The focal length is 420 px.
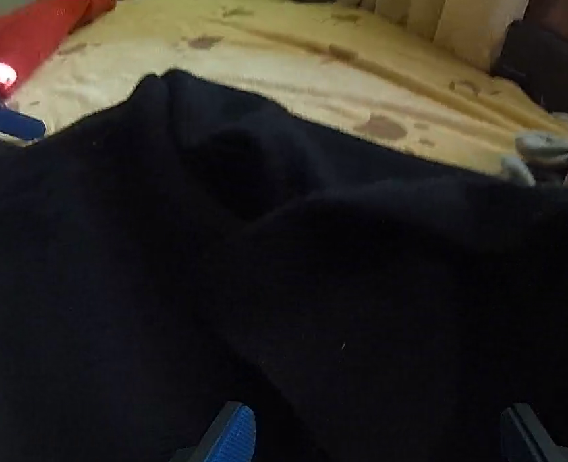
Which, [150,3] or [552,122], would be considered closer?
[552,122]

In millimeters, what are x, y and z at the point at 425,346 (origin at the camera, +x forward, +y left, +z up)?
(142, -52, -42)

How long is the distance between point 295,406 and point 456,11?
460 mm

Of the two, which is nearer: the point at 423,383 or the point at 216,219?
the point at 423,383

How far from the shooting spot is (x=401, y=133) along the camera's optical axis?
29.9 cm

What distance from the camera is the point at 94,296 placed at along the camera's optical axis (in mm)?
172

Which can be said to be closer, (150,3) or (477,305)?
(477,305)

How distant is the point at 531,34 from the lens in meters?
0.356

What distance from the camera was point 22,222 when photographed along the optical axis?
7.85 inches

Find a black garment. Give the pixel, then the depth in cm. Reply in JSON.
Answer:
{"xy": [303, 294], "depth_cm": 15.5}

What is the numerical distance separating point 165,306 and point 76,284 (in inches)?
1.90

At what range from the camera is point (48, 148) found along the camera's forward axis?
230 millimetres

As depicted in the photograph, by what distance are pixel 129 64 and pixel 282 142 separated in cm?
28.5

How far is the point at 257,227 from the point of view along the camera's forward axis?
0.168 meters

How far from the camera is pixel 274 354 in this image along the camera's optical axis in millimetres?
144

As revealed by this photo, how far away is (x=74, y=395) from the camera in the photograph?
0.139 meters

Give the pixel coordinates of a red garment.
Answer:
(27,30)

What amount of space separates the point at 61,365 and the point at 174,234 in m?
0.076

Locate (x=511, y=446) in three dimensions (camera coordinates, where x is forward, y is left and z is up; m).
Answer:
(0.081, -0.055, -0.053)
